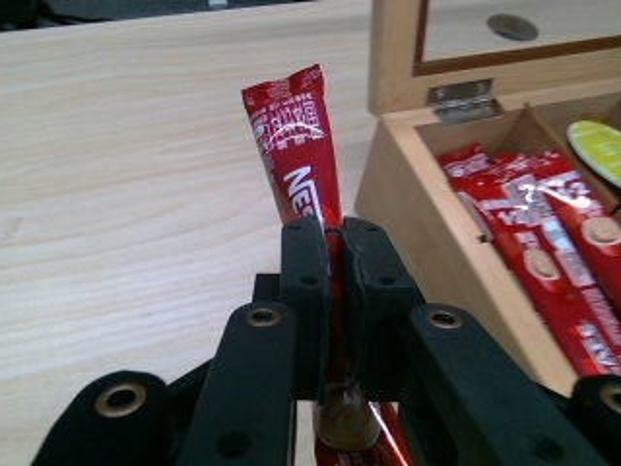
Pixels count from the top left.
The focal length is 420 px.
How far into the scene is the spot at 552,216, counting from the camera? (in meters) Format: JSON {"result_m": 0.185}
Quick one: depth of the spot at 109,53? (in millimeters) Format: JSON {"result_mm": 341}
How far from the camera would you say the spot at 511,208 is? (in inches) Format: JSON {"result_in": 7.2}
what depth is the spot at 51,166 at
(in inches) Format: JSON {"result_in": 10.5}
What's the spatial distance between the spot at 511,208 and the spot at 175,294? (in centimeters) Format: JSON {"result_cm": 17.0}
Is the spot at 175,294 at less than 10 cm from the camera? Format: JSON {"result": false}
